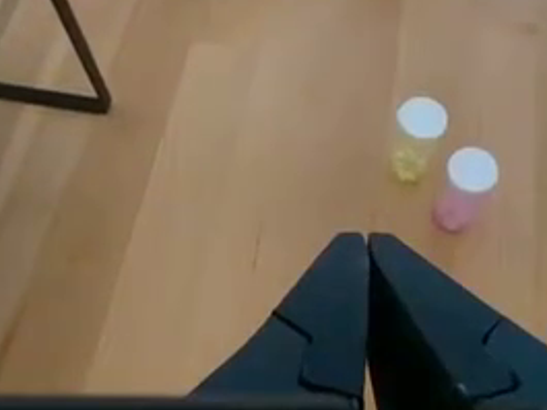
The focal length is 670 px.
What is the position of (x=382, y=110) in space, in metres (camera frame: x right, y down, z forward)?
(0.072, -0.062, 0.432)

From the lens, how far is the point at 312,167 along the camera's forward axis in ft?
1.37

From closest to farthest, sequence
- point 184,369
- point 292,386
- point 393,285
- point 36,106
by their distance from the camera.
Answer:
point 292,386 → point 393,285 → point 184,369 → point 36,106

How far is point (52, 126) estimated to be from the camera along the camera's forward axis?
433 millimetres

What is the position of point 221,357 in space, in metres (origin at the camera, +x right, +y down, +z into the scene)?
(-0.027, 0.082, 0.372)

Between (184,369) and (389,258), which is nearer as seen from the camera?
(389,258)

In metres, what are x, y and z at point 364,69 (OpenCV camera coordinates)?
(0.062, -0.093, 0.446)

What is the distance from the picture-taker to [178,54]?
45.4 cm

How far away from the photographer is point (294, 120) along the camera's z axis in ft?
1.41

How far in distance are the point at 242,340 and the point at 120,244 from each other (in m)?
0.09

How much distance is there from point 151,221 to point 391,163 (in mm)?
151

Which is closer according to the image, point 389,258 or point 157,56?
point 389,258

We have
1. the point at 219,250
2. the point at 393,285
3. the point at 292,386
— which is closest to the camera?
the point at 292,386

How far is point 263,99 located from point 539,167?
7.16 inches

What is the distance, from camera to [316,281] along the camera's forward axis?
0.282 ft

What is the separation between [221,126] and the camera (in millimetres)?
430

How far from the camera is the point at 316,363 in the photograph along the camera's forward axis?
0.213 feet

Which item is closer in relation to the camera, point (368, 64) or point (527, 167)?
point (527, 167)

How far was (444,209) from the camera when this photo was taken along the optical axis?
37.5 centimetres

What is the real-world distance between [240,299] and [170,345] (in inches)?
1.78

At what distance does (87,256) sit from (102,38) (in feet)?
0.52

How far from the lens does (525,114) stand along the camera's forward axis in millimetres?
428
